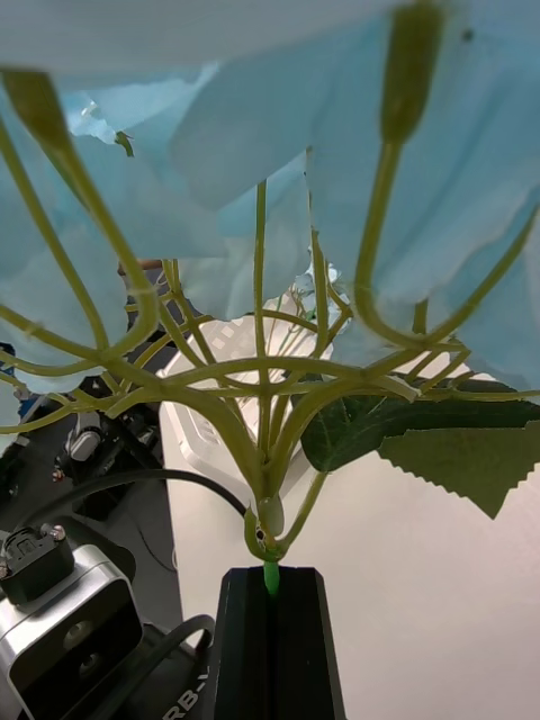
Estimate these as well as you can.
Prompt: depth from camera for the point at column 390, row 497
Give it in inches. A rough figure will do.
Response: Roughly 18 inches

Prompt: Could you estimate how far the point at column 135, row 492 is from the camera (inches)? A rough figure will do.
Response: Roughly 95 inches

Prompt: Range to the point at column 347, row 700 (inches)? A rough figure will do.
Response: Roughly 15 inches

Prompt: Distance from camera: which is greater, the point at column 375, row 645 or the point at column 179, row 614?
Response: The point at column 179, row 614

